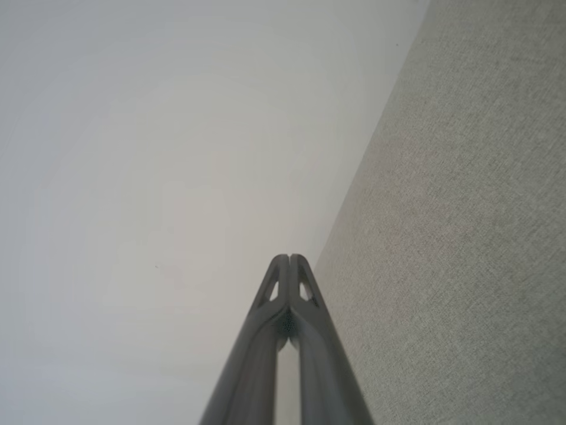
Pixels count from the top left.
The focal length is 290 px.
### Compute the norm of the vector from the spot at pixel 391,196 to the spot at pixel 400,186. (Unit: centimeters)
1.4 cm

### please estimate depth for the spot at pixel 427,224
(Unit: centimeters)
21.3 cm

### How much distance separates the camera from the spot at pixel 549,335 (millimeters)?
118 mm

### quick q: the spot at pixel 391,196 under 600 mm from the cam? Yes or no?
yes

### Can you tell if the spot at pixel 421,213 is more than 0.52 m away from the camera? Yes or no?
no

